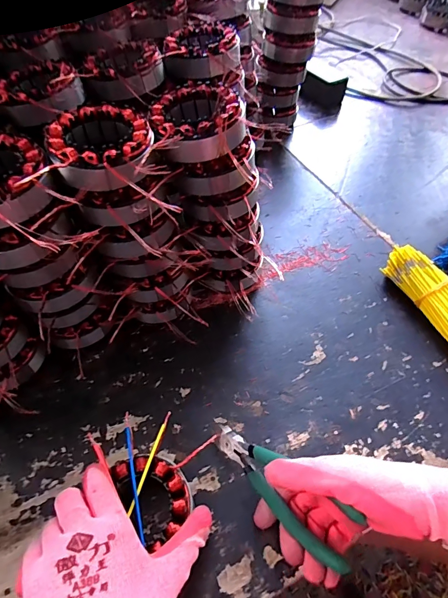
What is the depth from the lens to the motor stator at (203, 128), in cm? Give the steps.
Edge pixels: (149, 122), (245, 122)
Actual size across the line of sight ≈ 8.9 cm
Size in the image = 245 - 149 = 96 px
Focal length ≈ 370 px
Depth = focal length × actual size / size in the image = 370 × 8.9 / 96 = 34.3 cm
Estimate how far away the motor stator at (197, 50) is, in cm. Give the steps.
Edge pixels: (162, 50), (240, 50)
Actual size across the line of sight ≈ 9.2 cm
Size in the image = 240 - 162 = 78 px
Depth = focal length × actual size / size in the image = 370 × 9.2 / 78 = 43.6 cm
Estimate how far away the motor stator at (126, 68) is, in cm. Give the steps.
Edge pixels: (78, 71), (164, 71)
Actual size across the line of sight ≈ 9.6 cm
Size in the image = 164 - 78 = 86 px
Depth = focal length × actual size / size in the image = 370 × 9.6 / 86 = 41.3 cm
